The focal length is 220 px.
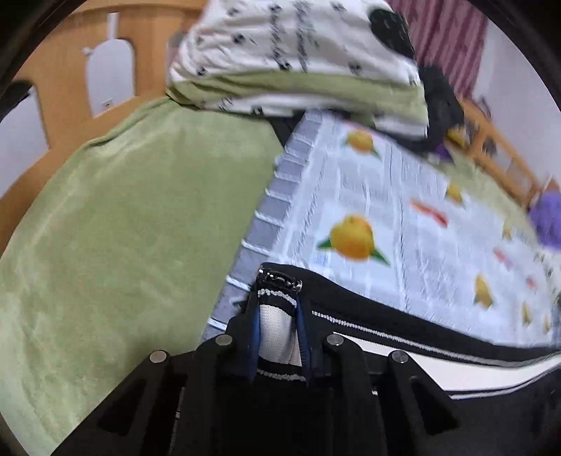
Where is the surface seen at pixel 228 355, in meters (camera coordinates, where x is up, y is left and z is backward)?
(-0.042, 0.018, -0.072)

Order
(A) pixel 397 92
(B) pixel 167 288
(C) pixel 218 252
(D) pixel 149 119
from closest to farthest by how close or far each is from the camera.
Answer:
(B) pixel 167 288, (C) pixel 218 252, (A) pixel 397 92, (D) pixel 149 119

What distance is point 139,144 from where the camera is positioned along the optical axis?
11.38 inches

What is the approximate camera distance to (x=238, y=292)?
0.166 m

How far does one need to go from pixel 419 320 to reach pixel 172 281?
9.12 inches

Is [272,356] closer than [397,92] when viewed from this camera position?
Yes

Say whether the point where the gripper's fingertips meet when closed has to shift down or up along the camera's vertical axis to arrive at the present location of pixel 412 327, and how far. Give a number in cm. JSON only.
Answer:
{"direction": "down", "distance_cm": 4.5}

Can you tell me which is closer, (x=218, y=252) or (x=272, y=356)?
(x=272, y=356)

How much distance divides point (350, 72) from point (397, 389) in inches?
19.08

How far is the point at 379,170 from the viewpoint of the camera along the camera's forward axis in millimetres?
328

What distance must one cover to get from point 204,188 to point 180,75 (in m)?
0.403

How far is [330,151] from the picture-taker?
329 mm

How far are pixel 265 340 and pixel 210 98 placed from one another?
497 millimetres

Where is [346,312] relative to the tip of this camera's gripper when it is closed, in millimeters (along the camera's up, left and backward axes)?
(-18, -54, -23)

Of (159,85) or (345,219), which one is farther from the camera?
(159,85)

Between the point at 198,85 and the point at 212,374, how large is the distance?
54.5 centimetres

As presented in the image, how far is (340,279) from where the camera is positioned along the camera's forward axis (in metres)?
0.188

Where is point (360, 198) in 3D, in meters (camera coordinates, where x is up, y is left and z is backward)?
(0.058, -0.108, -0.262)

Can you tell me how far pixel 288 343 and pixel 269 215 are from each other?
137 mm

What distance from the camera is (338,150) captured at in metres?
0.333

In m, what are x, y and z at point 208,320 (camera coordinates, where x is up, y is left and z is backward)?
(-0.057, 0.051, -0.148)

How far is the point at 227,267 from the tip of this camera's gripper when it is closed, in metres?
0.066

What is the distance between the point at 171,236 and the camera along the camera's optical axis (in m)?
0.191

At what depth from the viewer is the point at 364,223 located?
23.7 centimetres

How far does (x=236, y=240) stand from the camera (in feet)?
0.648

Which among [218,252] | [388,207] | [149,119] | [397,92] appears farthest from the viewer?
[149,119]

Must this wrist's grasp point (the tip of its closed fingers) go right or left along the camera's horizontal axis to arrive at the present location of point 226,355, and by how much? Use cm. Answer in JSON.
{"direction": "left", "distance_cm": 1.9}
